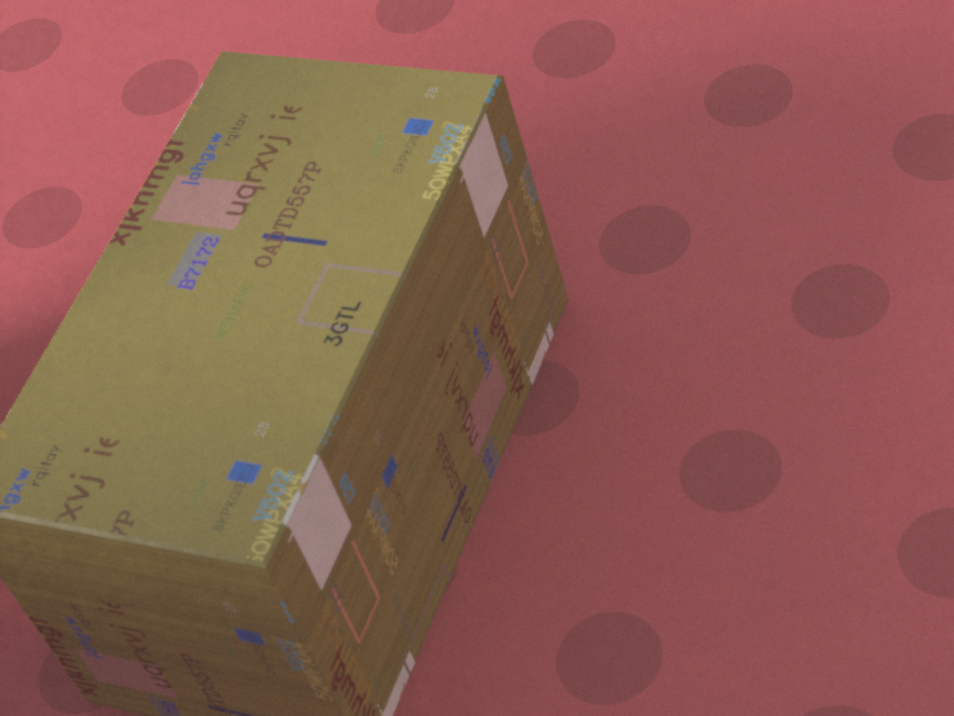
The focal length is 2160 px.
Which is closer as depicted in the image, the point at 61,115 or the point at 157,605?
the point at 157,605

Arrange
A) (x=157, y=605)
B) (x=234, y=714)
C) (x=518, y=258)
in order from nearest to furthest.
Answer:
1. (x=157, y=605)
2. (x=234, y=714)
3. (x=518, y=258)

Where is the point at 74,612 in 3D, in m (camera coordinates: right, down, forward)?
(-0.080, 0.051, 0.429)

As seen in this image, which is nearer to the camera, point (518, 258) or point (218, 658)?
point (218, 658)

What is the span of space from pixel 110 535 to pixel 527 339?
0.124m

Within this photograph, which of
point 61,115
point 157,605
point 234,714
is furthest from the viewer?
point 61,115

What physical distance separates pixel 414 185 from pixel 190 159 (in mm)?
52

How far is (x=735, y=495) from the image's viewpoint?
46.1 centimetres

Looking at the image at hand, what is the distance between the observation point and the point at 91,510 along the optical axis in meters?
0.401

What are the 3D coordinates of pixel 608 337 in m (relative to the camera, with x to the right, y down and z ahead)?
(0.030, -0.005, 0.497)

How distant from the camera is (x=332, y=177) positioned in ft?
1.456

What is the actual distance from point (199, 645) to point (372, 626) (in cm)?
3.4

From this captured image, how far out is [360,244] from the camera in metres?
0.429

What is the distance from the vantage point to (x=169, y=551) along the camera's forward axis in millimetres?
392

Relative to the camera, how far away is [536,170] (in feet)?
1.762

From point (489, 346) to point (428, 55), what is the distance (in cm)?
13.4

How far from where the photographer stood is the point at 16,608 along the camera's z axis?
1.592 ft

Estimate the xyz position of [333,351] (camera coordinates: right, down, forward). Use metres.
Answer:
(-0.027, -0.001, 0.413)

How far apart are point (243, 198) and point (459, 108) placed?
0.159 ft

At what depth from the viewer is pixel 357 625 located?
42.2 centimetres

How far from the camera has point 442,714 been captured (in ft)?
1.451

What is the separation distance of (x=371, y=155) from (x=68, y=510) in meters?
0.099
